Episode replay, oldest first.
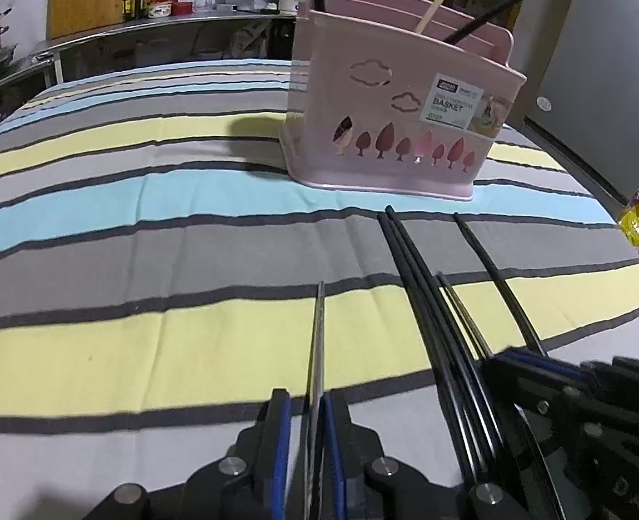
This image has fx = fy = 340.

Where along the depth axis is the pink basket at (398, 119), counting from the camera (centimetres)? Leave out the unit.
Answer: 19.3
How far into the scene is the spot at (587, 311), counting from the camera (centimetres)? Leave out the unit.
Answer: 18.7
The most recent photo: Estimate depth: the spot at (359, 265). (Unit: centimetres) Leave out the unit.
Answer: 17.0
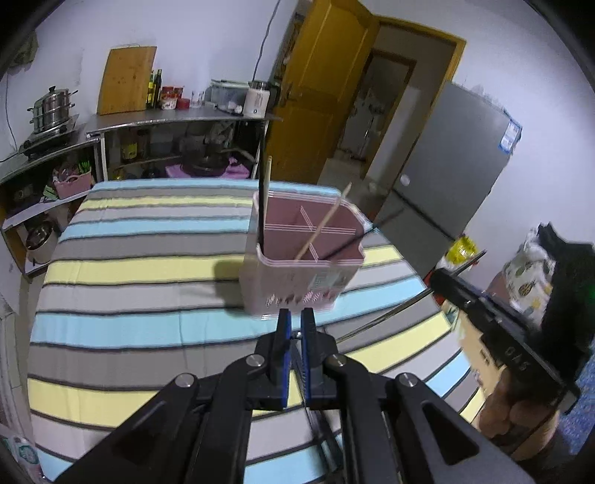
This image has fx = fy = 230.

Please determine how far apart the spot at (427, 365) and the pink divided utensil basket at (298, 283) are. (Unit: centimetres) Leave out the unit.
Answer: 27.9
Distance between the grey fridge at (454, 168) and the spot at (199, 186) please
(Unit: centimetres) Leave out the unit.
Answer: 116.5
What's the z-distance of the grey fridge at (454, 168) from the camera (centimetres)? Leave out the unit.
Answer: 90.6
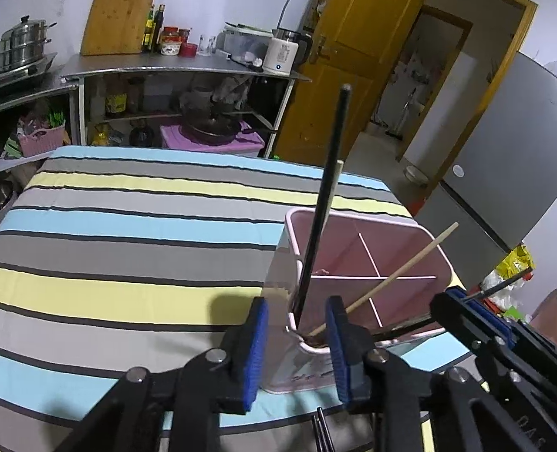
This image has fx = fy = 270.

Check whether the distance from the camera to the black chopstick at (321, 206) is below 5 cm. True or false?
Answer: False
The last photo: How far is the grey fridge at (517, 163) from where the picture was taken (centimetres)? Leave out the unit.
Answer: 74.6
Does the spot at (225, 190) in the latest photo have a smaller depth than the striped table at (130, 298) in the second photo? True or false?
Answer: False
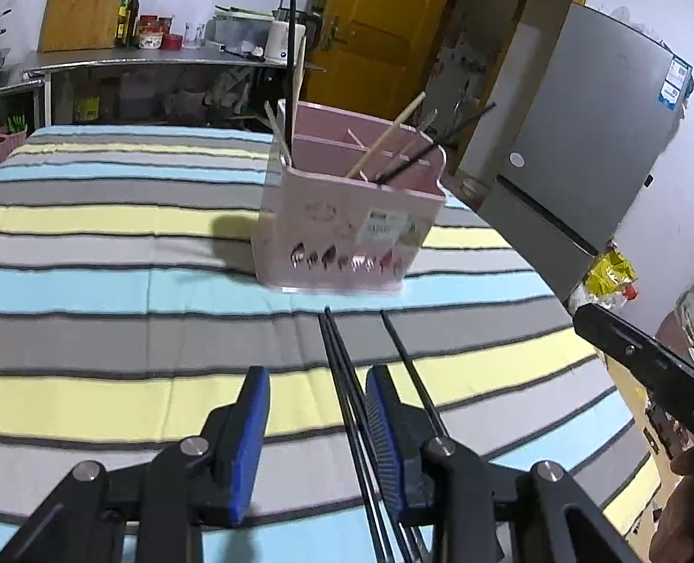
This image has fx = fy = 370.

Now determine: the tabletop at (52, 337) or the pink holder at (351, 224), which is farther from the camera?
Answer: pink holder
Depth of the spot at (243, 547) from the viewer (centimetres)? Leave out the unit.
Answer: 15.2
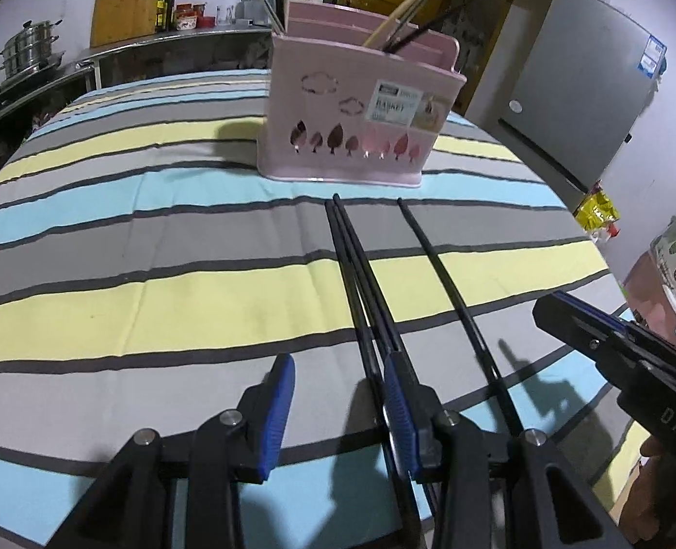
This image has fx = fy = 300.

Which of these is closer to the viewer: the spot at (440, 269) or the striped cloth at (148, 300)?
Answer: striped cloth at (148, 300)
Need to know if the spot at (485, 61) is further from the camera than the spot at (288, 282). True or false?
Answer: True
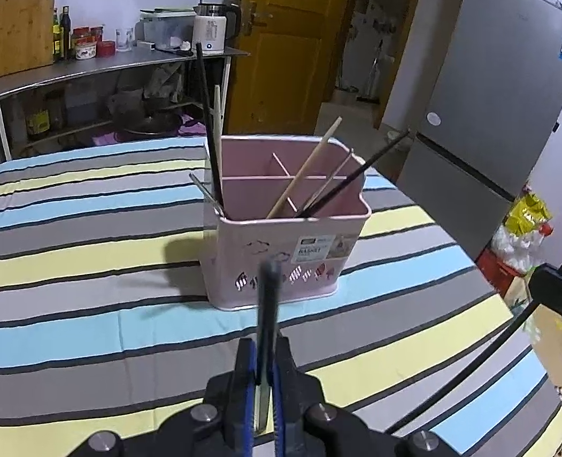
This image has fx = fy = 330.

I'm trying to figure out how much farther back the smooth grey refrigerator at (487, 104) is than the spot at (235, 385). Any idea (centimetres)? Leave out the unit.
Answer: 88.6
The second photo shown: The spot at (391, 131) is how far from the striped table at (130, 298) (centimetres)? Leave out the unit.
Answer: 322.9
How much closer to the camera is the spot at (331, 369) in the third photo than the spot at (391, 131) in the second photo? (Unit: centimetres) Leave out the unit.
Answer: 233.8
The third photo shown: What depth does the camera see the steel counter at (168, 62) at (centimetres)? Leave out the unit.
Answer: 90.1
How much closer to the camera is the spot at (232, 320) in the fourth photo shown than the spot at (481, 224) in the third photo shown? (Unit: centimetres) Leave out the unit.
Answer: 67.0
